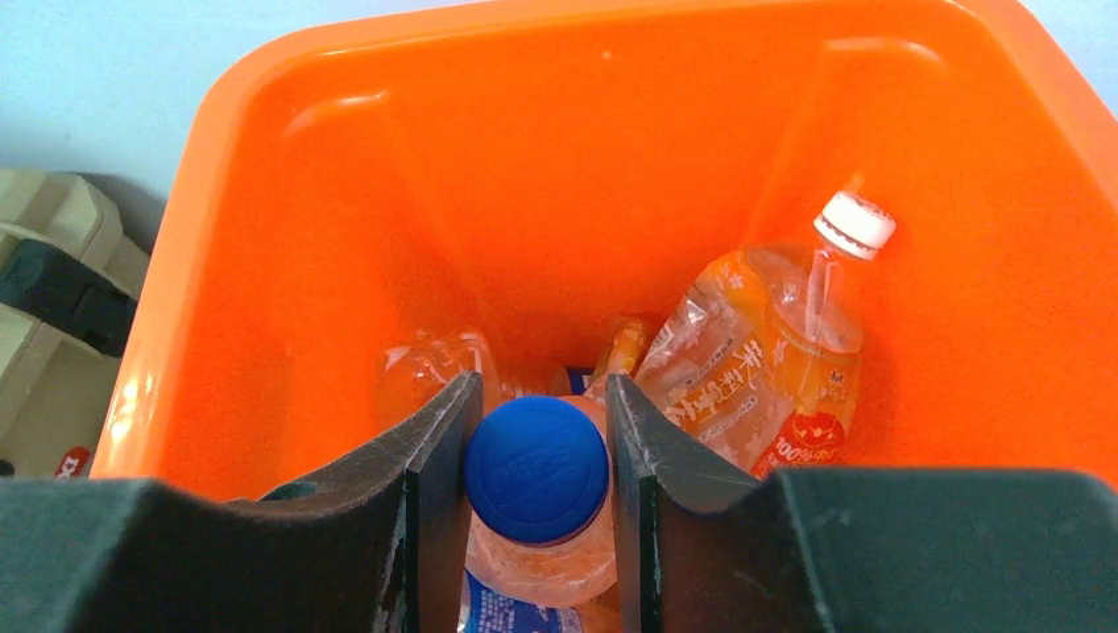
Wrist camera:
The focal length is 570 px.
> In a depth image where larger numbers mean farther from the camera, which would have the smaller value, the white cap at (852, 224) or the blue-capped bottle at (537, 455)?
The blue-capped bottle
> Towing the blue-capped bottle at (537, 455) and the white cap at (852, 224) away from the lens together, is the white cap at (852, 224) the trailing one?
No
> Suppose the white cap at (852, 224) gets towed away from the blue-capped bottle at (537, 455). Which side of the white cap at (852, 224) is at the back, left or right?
Left
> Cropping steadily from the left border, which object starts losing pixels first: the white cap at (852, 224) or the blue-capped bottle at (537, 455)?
The blue-capped bottle
